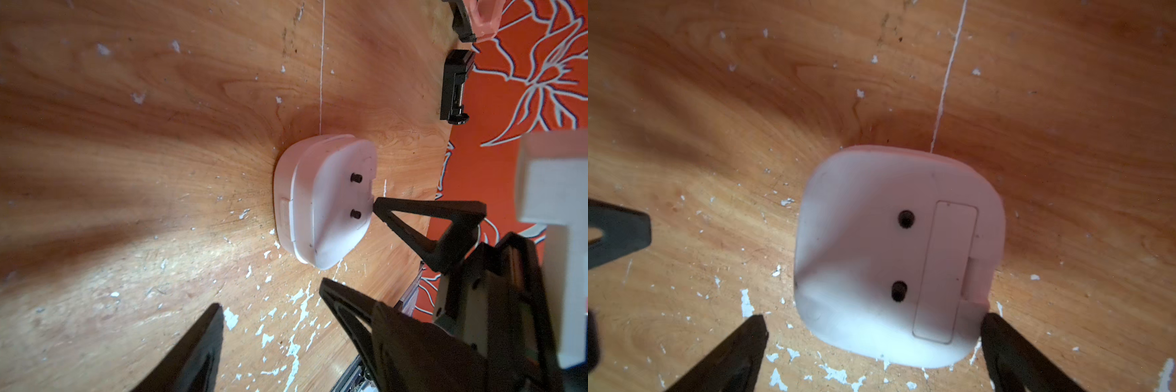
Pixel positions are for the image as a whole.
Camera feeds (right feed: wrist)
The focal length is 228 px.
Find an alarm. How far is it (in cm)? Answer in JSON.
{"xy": [890, 255], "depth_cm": 9.6}
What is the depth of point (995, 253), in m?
0.09
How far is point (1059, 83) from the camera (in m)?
0.12
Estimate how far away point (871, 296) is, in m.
0.10
